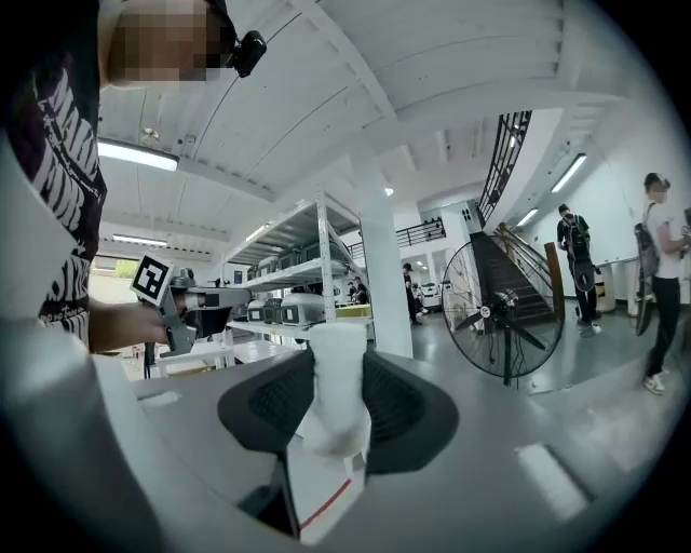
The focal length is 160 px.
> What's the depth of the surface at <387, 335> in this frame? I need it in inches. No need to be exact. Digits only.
44
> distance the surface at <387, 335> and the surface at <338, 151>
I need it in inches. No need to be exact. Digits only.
73
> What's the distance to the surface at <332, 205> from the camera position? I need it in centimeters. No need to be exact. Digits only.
111
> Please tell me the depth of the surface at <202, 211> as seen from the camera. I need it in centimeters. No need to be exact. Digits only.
224
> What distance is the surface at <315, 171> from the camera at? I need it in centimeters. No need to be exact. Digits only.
171
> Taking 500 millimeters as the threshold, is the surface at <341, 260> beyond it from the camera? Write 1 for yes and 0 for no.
1
